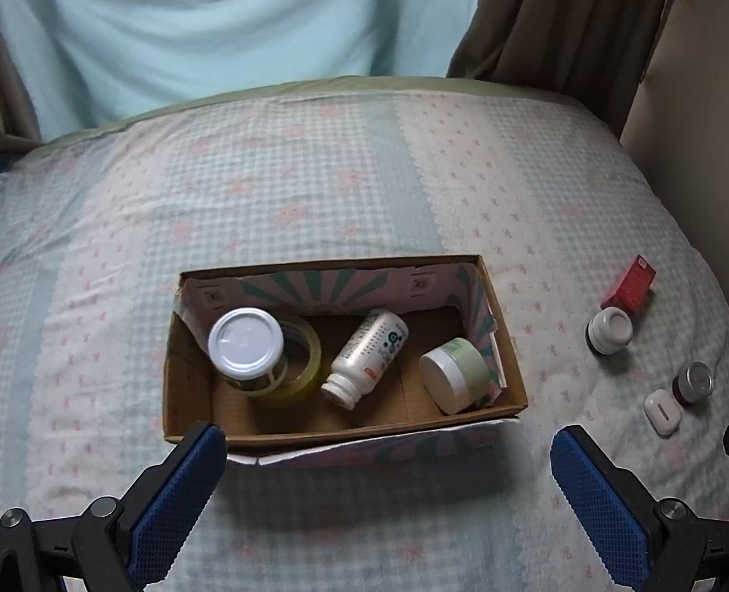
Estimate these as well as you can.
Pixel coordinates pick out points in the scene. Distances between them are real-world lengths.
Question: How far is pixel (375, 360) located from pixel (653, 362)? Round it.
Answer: 15in.

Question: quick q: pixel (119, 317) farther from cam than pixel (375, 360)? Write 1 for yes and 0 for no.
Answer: 1

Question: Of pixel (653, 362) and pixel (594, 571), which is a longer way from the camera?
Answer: Pixel (653, 362).

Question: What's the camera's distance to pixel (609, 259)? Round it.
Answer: 20in.

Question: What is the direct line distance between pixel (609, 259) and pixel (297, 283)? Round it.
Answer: 18in.

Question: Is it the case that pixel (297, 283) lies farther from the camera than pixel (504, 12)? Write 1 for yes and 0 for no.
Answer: 0

